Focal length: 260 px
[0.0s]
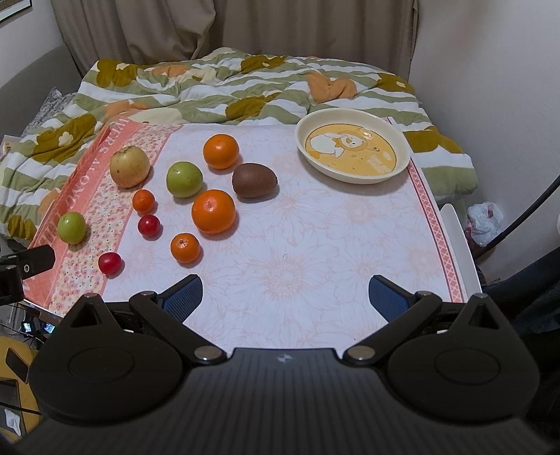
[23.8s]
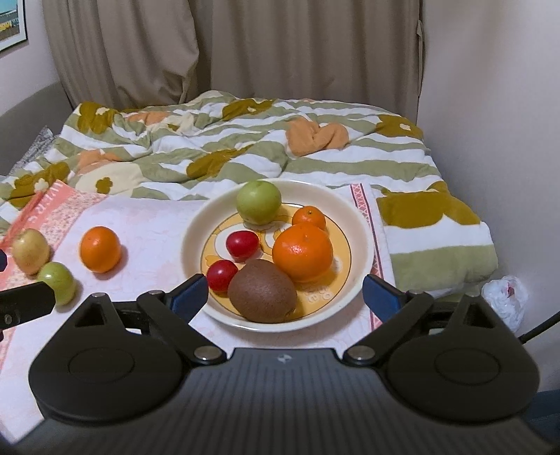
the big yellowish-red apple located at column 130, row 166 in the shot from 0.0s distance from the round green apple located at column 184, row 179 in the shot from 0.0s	4.3 inches
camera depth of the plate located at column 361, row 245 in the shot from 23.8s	10.2 inches
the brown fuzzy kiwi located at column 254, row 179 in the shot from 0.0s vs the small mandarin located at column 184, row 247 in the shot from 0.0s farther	The brown fuzzy kiwi
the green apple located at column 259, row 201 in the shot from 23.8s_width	2.1 inches
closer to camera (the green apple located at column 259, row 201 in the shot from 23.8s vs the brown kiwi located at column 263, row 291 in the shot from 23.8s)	The brown kiwi
